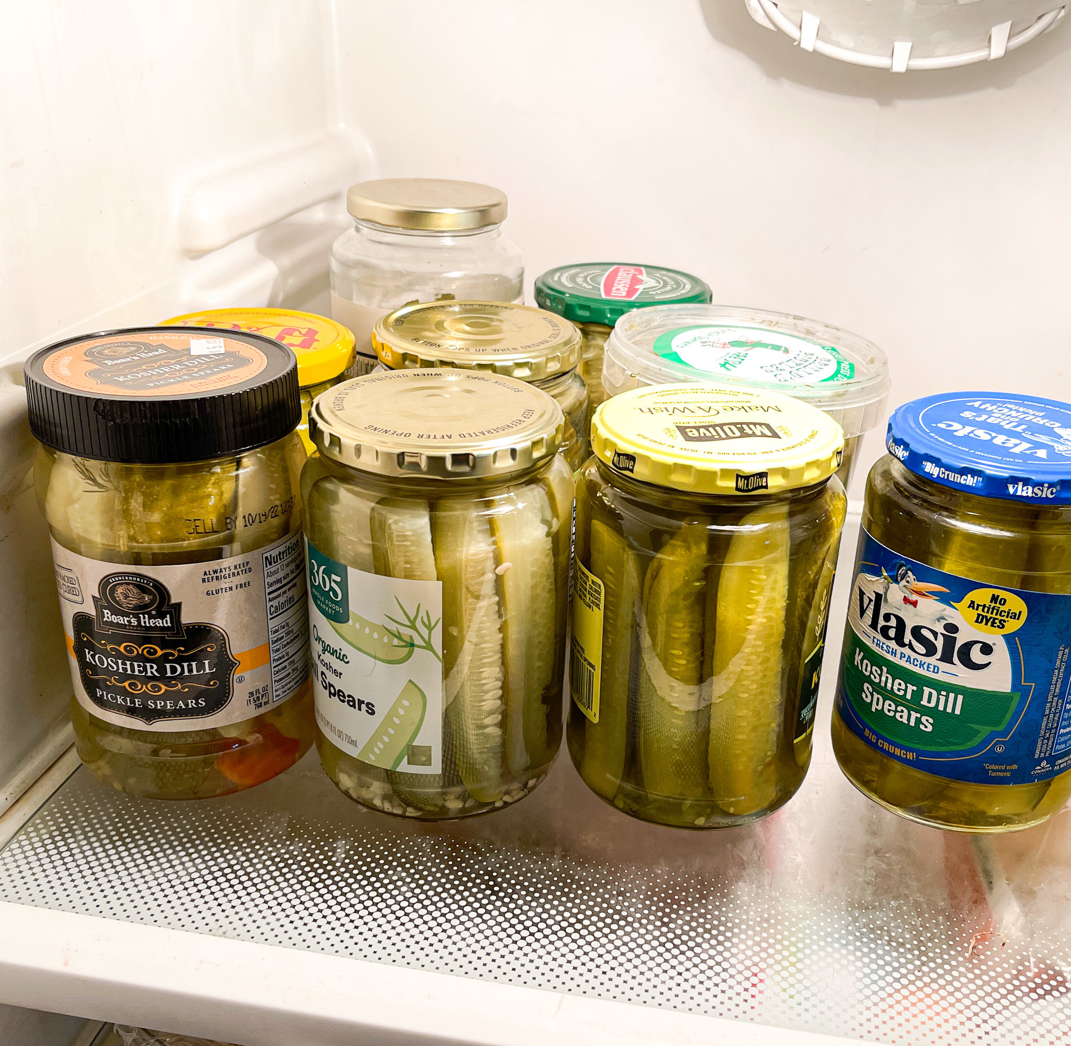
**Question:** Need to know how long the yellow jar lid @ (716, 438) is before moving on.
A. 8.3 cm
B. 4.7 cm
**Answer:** A

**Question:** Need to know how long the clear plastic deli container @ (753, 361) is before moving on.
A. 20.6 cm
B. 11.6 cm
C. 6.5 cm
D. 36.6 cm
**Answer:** B

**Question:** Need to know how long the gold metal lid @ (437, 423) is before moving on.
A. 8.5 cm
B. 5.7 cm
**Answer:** A

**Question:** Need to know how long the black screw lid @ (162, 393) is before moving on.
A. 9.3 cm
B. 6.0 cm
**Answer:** A

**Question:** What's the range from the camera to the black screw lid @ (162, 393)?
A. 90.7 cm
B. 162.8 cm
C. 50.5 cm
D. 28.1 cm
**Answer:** C

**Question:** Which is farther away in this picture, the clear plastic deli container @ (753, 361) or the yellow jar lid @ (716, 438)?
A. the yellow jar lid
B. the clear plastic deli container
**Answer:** B

